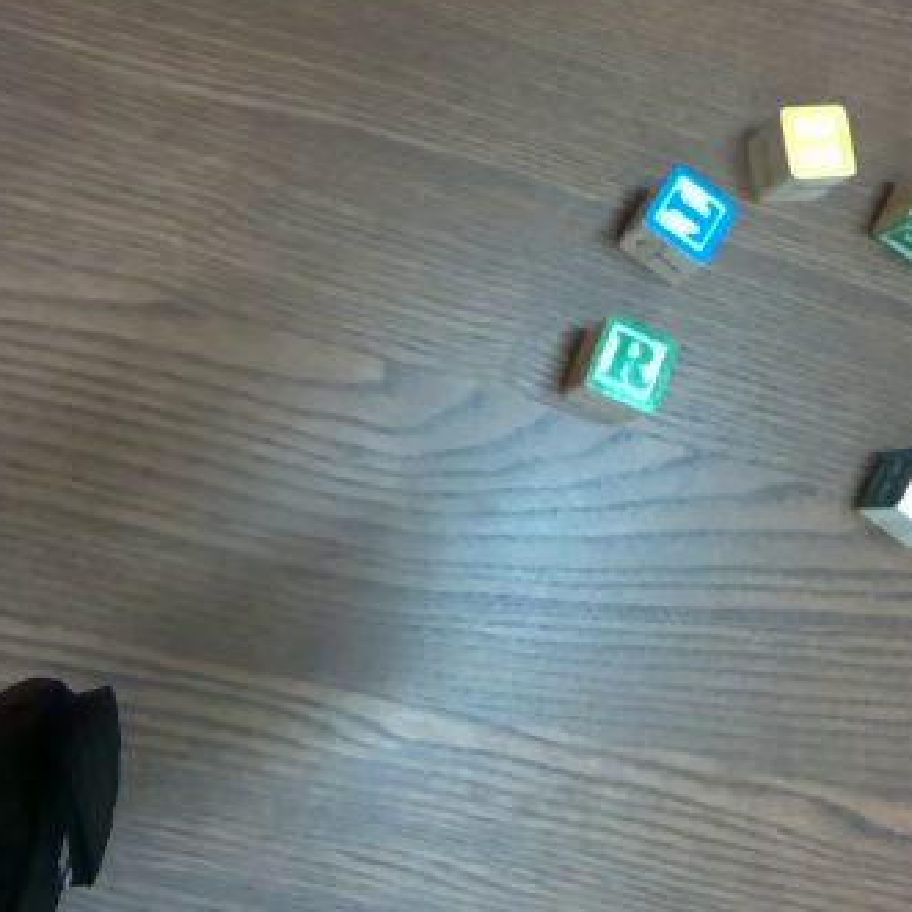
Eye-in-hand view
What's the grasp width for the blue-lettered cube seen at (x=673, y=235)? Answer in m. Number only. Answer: 0.032
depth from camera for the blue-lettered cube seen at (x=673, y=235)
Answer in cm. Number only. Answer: 34.3
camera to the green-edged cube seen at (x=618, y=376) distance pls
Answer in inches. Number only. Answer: 13.1
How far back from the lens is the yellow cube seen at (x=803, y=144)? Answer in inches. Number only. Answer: 14.2
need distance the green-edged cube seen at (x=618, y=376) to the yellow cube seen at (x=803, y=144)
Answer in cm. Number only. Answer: 12.6
